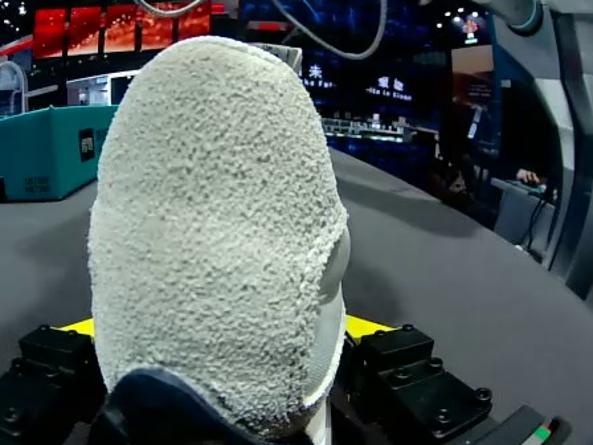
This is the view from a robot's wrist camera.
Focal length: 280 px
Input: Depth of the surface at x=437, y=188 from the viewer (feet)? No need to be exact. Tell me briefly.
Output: 10 ft from the camera.
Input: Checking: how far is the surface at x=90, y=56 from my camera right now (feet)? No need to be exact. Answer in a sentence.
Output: I'd say 10 ft.
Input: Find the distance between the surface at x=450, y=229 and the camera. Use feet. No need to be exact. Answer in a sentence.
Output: It's 1 ft away.
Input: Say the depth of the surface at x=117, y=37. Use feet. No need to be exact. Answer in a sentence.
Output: The camera is 10 ft from the surface at x=117, y=37.
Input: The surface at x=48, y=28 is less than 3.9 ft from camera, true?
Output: no
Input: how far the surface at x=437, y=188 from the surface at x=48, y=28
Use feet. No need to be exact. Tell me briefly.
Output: About 22 ft.
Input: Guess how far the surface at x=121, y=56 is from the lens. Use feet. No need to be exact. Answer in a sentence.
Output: It's 11 ft away.
